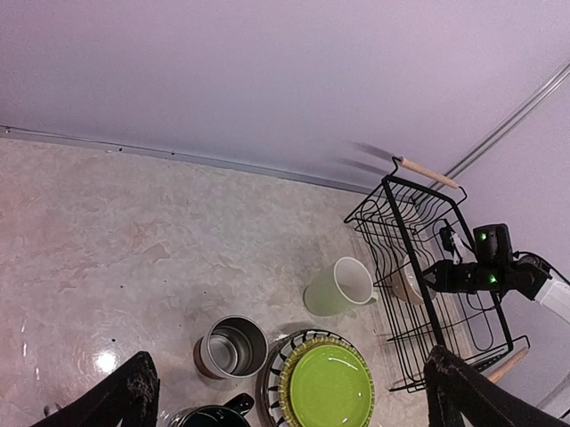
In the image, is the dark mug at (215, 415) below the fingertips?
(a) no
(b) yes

b

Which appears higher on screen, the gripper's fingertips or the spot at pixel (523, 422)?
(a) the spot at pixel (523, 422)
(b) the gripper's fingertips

b

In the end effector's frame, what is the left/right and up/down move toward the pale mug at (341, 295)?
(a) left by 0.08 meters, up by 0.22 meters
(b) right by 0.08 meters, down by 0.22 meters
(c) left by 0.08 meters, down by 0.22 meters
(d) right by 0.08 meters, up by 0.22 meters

b

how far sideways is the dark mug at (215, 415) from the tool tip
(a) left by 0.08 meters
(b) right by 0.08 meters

a

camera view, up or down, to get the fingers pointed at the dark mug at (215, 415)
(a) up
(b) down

b

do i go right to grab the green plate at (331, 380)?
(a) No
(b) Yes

b

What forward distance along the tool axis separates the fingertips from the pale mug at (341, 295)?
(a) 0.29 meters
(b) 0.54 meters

a

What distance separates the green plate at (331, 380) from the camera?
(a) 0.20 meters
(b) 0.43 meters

b

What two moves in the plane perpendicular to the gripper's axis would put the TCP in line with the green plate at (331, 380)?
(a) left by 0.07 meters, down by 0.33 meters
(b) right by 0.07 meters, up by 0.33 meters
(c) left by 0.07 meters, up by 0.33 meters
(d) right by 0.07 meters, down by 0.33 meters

d

